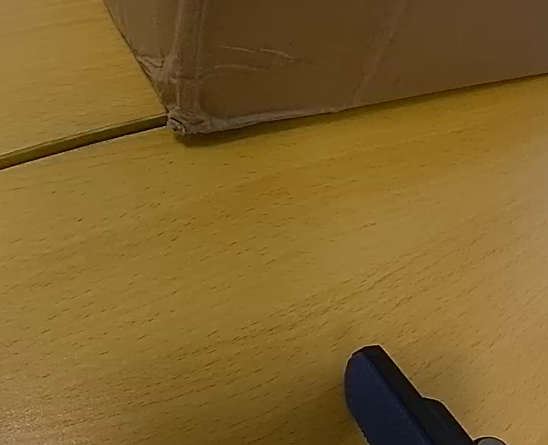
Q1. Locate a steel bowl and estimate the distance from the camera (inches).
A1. Not visible

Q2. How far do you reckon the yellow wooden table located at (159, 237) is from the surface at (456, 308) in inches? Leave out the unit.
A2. 3.9

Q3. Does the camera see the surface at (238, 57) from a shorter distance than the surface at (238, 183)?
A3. Yes

